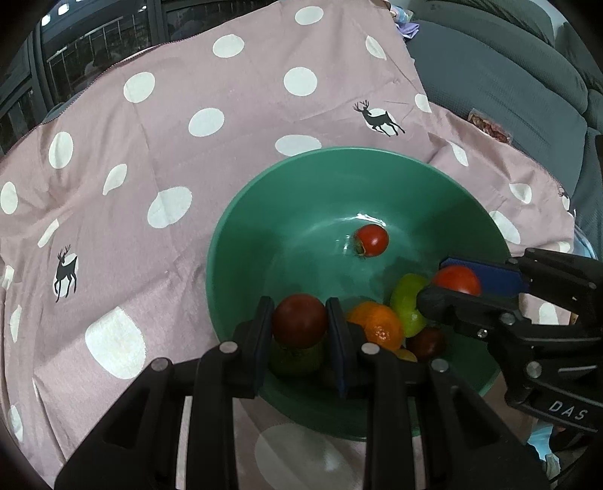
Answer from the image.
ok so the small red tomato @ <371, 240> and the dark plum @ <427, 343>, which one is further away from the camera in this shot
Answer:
small red tomato
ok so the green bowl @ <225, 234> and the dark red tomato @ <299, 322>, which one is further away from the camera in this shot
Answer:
green bowl
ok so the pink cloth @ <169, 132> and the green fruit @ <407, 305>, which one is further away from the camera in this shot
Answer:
pink cloth
